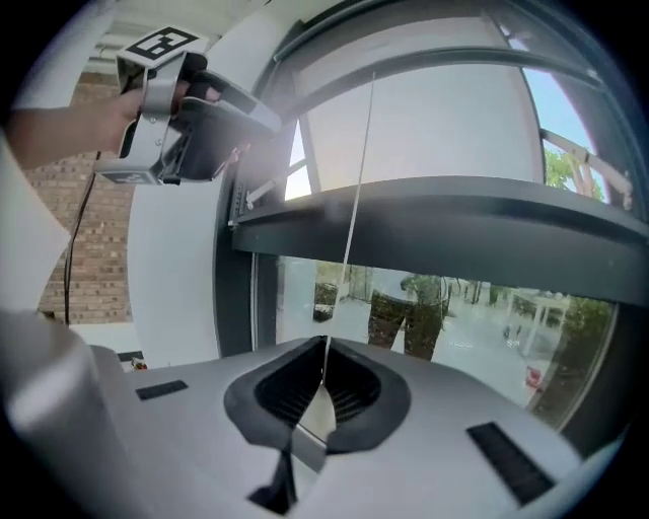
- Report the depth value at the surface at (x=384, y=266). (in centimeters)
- roughly 16.5 cm
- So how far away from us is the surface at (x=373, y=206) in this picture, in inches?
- roughly 6.5 in
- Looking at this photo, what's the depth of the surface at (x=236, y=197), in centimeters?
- roughly 38.0 cm
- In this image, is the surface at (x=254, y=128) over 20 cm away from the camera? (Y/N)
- N
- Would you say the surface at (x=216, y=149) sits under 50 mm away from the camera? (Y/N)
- N
